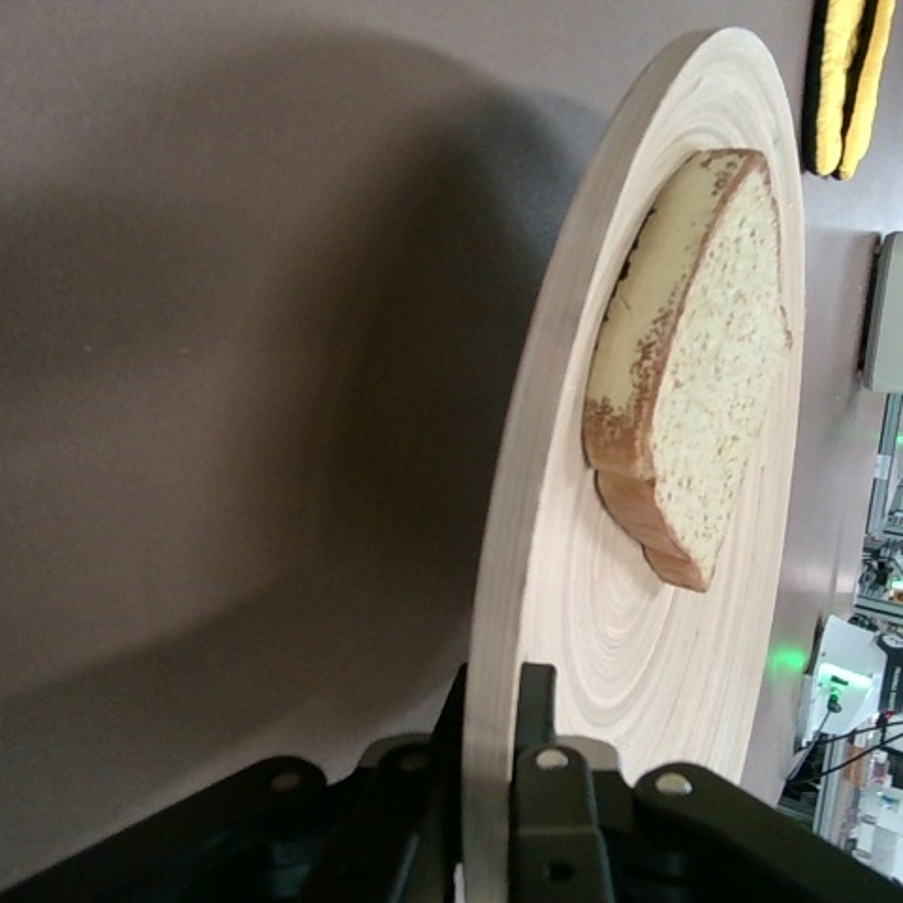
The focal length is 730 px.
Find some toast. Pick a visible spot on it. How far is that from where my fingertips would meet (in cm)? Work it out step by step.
Where the fingertips would meet: pixel (502, 735), depth ~ 16.4 cm
Toast: pixel (693, 358), depth ~ 18.5 cm
Ahead = object depth - fingertip depth = 18.5 - 16.4 = 2.1 cm
Right of the fingertips ~ 4.7 cm
Down from the fingertips ~ -8.8 cm
Total distance = sqrt(ahead**2 + right**2 + down**2) = sqrt(2.1**2 + 4.7**2 + (-8.8)**2) = 10.2 cm
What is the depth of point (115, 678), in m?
0.147
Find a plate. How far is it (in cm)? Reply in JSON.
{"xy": [655, 659], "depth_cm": 26.9}
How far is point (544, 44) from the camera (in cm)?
24.3
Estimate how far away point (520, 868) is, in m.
0.086
